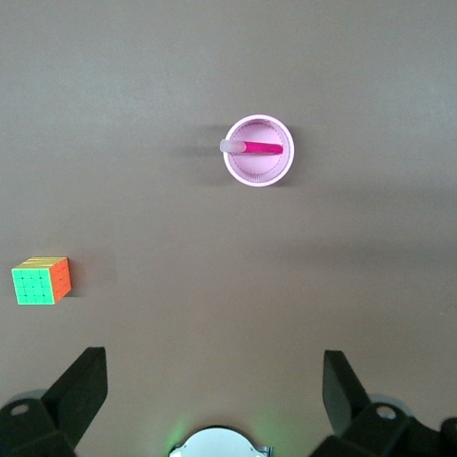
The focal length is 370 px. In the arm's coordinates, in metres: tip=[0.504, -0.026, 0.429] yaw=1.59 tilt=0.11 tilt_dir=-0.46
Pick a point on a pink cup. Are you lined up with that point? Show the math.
Pink cup: pixel (261, 166)
Going straight down, the gripper lands at: (244, 221)
Gap right in the picture ≈ 0.028 m
Gap up in the picture ≈ 0.087 m
Picture right, in the arm's axes = (cos(yaw), sin(yaw)) = (cos(1.59), sin(1.59)) = (-0.019, 1.000)
Picture up, in the arm's axes = (-sin(yaw), cos(yaw)) = (-1.000, -0.019)
Move = gap right · picture right + gap up · picture up = 0.028 · (-0.019, 1.000) + 0.087 · (-1.000, -0.019) = (-0.088, 0.026) m
Target = tip + move = (0.504, -0.026) + (-0.088, 0.026) = (0.416, 0.000) m
Distance to move = √((-0.088)² + 0.026²) = 0.092 m
Lined up (within 0.02 m)? 0.092 ≥ 0.02, so no
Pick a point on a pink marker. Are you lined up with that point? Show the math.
Pink marker: pixel (229, 147)
Going straight down, the gripper lands at: (244, 221)
Gap right in the picture ≈ -0.013 m
Gap up in the picture ≈ 0.112 m
Picture right, in the arm's axes = (cos(yaw), sin(yaw)) = (cos(1.59), sin(1.59)) = (-0.019, 1.000)
Picture up, in the arm's axes = (-sin(yaw), cos(yaw)) = (-1.000, -0.019)
Move = gap right · picture right + gap up · picture up = -0.013 · (-0.019, 1.000) + 0.112 · (-1.000, -0.019) = (-0.112, -0.015) m
Target = tip + move = (0.504, -0.026) + (-0.112, -0.015) = (0.392, -0.041) m
Distance to move = √((-0.112)² + (-0.015)²) = 0.113 m
Lined up (within 0.02 m)? 0.113 ≥ 0.02, so no
